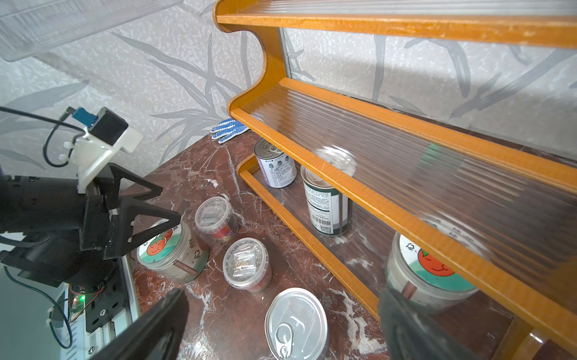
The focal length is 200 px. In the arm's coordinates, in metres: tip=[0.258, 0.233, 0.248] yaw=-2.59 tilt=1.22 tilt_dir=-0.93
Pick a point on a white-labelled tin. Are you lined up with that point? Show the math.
White-labelled tin: pixel (277, 164)
Spot straight below the gripper: (321, 347)
Error right in the picture ≈ -0.051 m
Error up in the picture ≈ 0.265 m
Picture right, in the arm's axes = (cos(yaw), sin(yaw)) = (cos(-2.59), sin(-2.59)) = (-0.852, -0.524)
Picture up, in the arm's axes = (-sin(yaw), cos(yaw)) = (0.524, -0.852)
Move = error right × picture right + error up × picture up = -0.051 × (-0.852, -0.524) + 0.265 × (0.524, -0.852) = (0.182, -0.199) m
Target = tip + move = (0.258, 0.233) + (0.182, -0.199) = (0.440, 0.034) m
Distance to move = √(0.182² + (-0.199)²) = 0.270 m
Lined up (within 0.02 m)? 0.270 ≥ 0.02, so no
